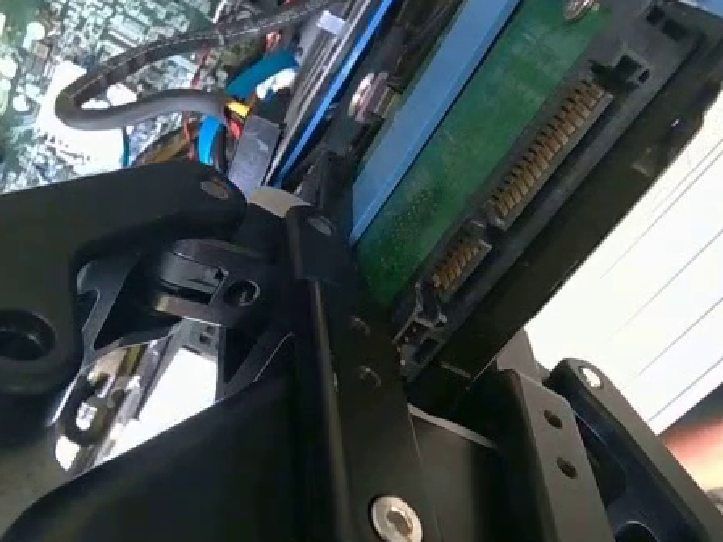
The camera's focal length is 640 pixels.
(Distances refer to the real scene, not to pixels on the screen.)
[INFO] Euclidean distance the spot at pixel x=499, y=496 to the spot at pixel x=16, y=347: 64 mm
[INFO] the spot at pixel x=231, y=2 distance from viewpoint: 299 mm
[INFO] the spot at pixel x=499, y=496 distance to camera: 89 mm
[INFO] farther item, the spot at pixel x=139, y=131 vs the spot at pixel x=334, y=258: the spot at pixel x=139, y=131
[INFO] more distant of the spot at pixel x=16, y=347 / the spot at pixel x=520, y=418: the spot at pixel x=520, y=418
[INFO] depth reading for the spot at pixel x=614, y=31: 87 mm
